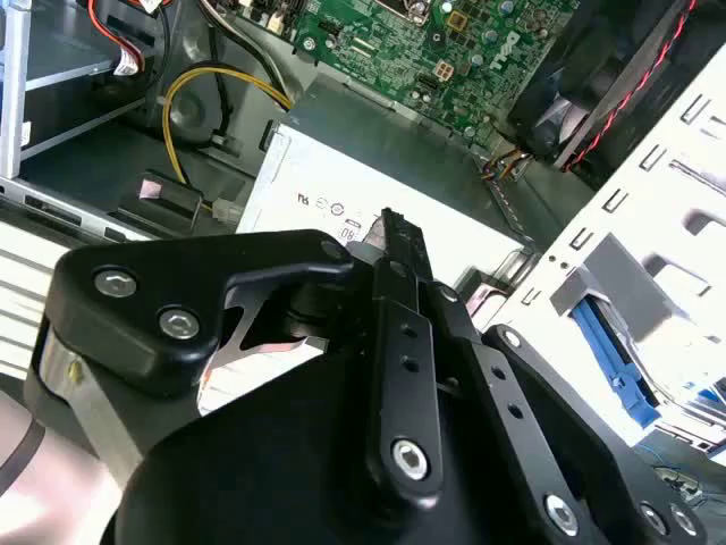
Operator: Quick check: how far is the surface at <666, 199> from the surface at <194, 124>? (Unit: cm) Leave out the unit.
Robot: 38.4
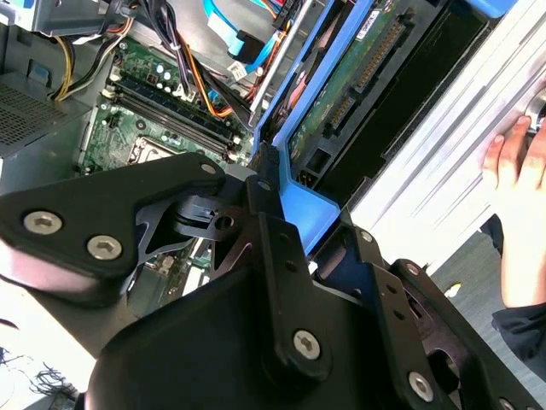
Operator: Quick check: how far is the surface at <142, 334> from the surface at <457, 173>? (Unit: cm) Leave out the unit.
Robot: 46.5
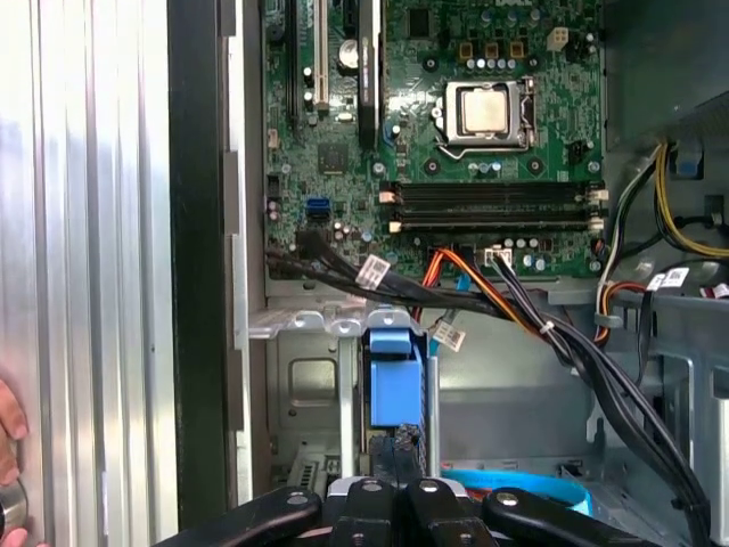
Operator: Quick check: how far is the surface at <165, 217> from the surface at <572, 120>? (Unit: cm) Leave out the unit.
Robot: 31.1
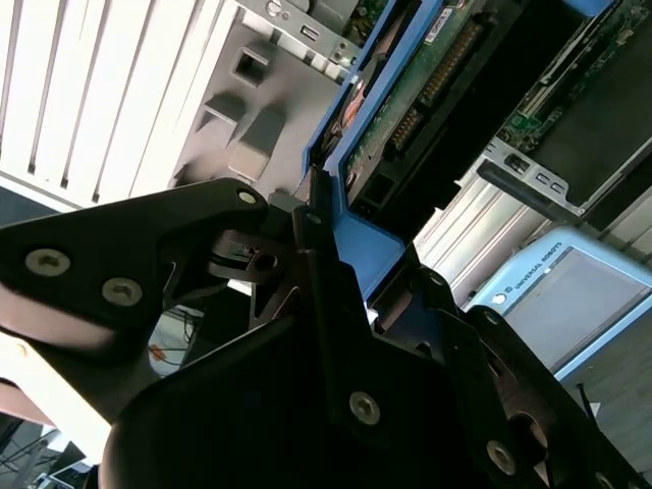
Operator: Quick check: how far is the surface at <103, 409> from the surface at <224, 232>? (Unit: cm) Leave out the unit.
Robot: 5.0
